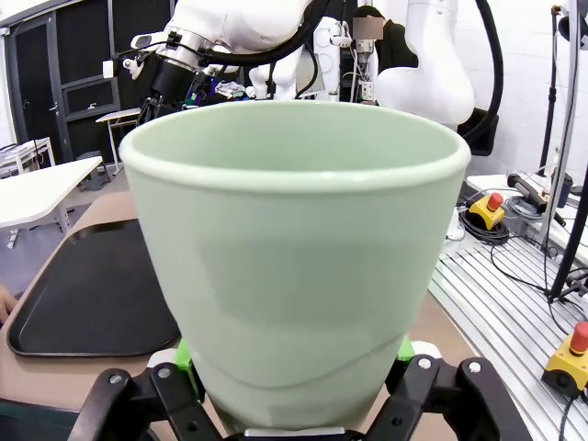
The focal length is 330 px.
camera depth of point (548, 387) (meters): 0.363
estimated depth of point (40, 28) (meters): 2.931
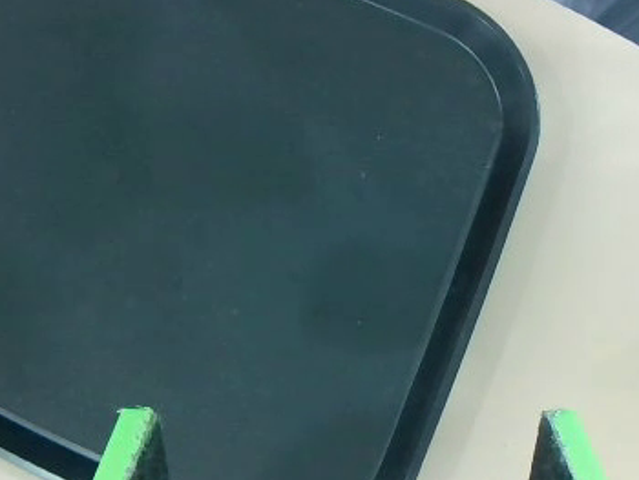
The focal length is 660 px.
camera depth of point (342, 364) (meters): 0.281
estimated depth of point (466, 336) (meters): 0.272
